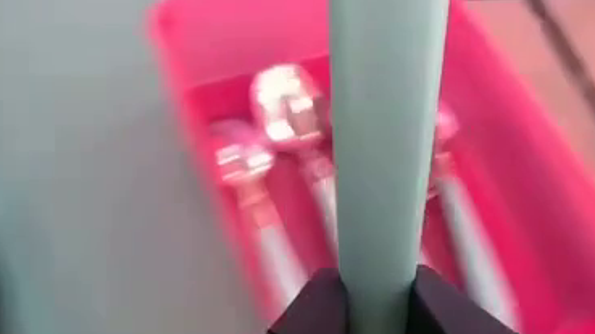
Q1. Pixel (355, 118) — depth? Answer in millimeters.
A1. 75mm

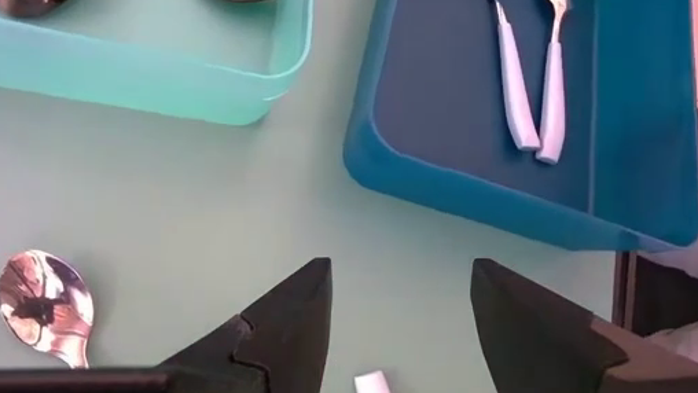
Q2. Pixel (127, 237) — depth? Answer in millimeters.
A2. 202mm

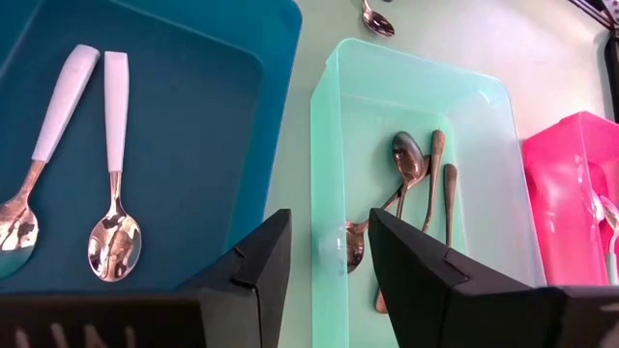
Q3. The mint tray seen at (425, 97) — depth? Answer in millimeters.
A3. 315mm

